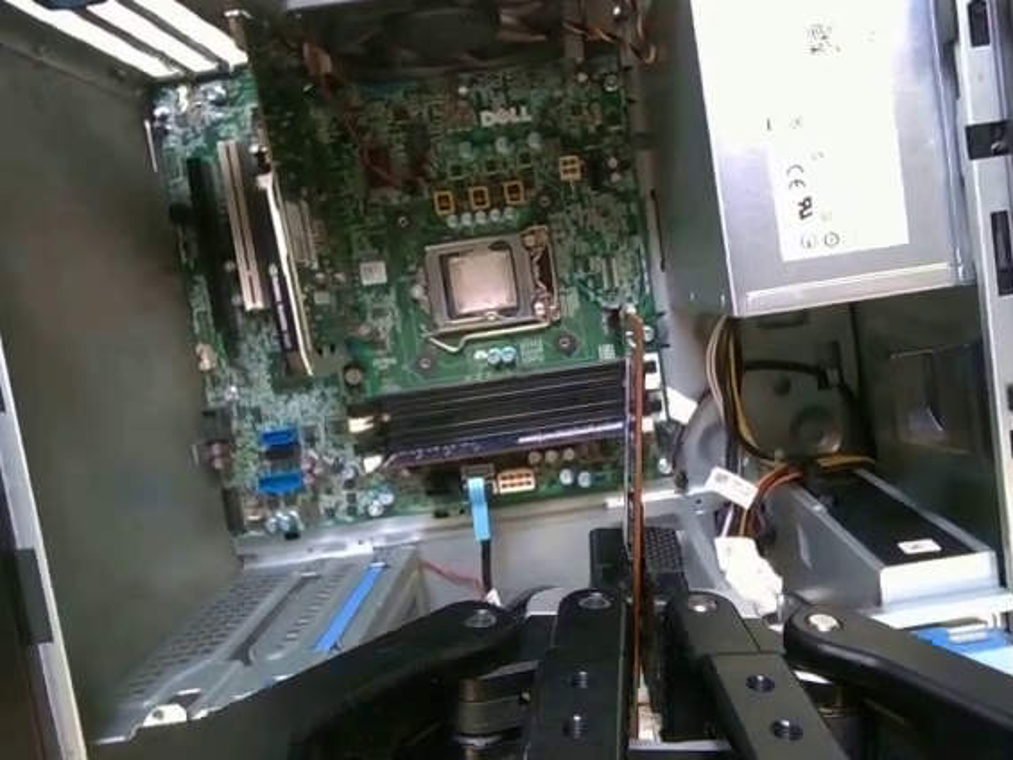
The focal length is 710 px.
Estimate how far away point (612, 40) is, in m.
0.33
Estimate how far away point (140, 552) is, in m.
0.31
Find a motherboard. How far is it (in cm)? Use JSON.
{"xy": [413, 257], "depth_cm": 37.3}
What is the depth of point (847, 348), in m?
0.39
